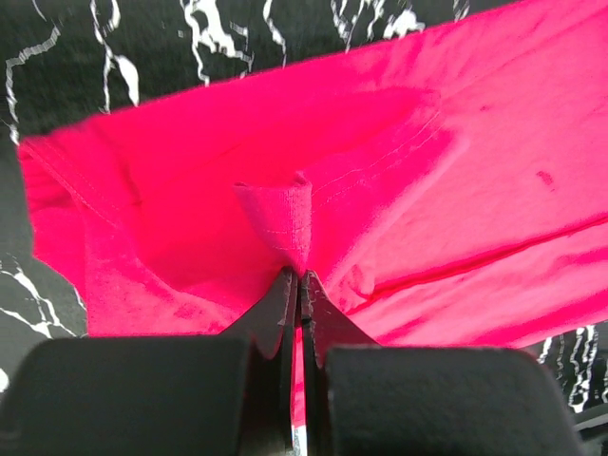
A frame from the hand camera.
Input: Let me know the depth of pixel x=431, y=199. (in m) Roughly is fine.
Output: 0.28 metres
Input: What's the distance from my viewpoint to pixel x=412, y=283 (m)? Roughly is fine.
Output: 0.29 metres
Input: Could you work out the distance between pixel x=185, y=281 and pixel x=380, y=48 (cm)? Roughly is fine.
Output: 20 centimetres
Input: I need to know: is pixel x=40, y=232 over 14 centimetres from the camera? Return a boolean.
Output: True
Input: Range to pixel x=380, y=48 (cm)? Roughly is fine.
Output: 24 centimetres
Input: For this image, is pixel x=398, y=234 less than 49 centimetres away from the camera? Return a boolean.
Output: True
